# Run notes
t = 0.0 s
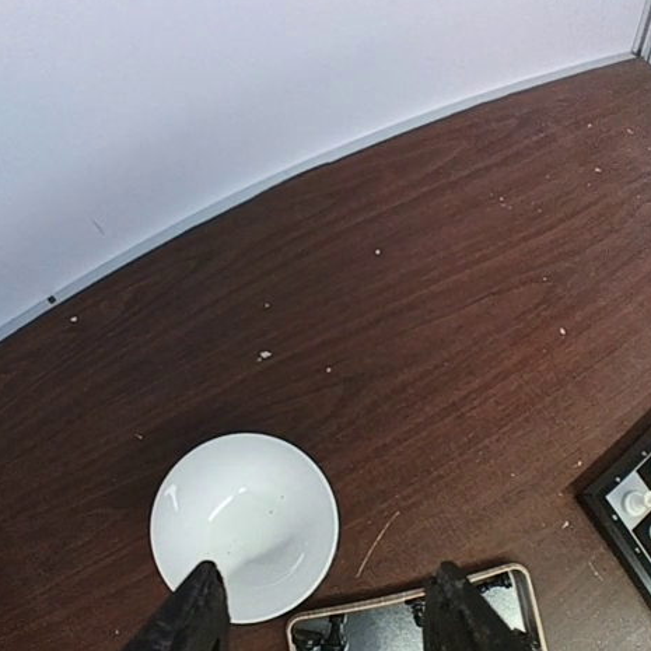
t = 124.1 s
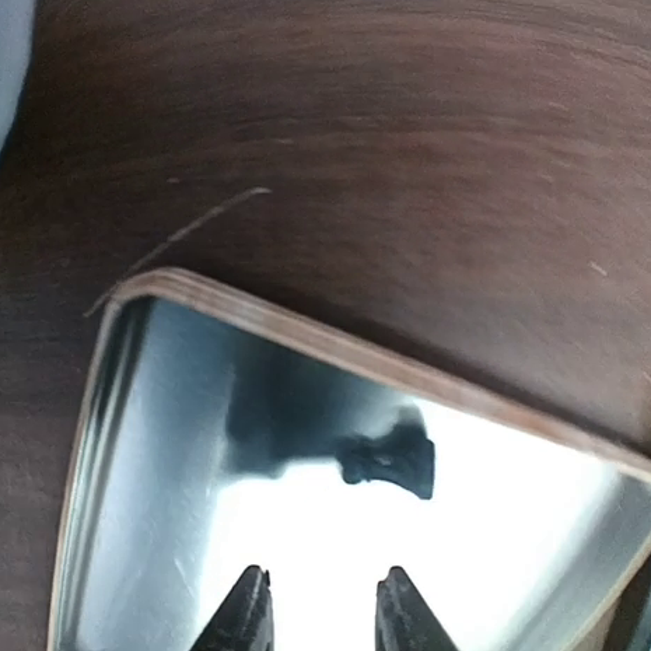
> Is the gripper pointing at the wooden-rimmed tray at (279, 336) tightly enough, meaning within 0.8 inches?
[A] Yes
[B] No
[B] No
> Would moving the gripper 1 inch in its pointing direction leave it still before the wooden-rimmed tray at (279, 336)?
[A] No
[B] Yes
[B] Yes
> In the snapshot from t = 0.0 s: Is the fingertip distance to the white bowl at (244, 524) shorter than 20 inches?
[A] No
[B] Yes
[B] Yes
